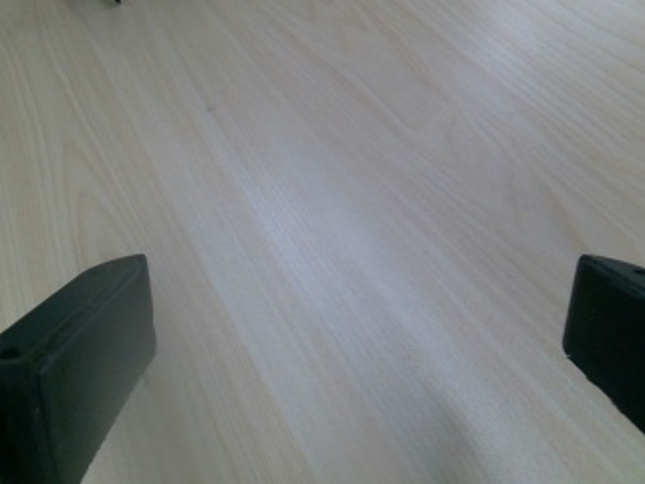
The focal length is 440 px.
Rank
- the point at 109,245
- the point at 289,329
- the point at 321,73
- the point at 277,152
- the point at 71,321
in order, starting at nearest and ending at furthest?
the point at 71,321 → the point at 289,329 → the point at 109,245 → the point at 277,152 → the point at 321,73

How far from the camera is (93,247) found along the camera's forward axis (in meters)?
0.204

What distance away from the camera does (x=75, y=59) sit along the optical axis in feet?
0.920

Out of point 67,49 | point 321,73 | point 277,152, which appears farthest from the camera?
point 67,49

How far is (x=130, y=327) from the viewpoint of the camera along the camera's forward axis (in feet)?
0.275

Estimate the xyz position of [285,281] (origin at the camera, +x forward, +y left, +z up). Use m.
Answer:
(0.187, 0.016, -0.017)

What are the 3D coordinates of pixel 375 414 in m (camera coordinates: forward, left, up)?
(0.157, -0.019, -0.062)

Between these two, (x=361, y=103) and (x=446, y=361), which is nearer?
(x=446, y=361)

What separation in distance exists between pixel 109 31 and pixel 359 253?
24.2cm

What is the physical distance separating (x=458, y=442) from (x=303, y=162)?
0.462 feet

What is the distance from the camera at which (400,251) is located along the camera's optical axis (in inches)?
7.48

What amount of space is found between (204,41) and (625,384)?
0.930 feet

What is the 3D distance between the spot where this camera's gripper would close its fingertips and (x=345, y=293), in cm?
7.1

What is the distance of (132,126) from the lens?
0.800 feet

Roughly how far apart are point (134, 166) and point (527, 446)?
21.6 cm

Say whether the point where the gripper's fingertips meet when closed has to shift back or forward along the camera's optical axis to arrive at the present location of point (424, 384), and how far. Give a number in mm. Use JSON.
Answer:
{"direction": "forward", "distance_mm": 49}

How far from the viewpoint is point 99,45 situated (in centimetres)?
28.6

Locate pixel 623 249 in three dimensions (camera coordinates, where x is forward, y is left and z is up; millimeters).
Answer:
(182, -125, -3)

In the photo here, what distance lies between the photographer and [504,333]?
0.551 ft

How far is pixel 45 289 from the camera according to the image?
193 millimetres

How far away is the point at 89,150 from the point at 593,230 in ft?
0.826

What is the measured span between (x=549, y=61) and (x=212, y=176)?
19.4 centimetres

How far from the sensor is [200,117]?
9.54 inches

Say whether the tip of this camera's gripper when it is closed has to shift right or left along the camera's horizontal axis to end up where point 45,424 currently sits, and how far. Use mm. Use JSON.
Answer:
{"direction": "left", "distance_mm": 46}

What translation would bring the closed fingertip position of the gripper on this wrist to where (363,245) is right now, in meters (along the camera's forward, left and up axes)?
(0.081, -0.010, 0.005)

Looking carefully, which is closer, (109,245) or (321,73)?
(109,245)

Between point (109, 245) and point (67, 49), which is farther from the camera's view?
point (67, 49)
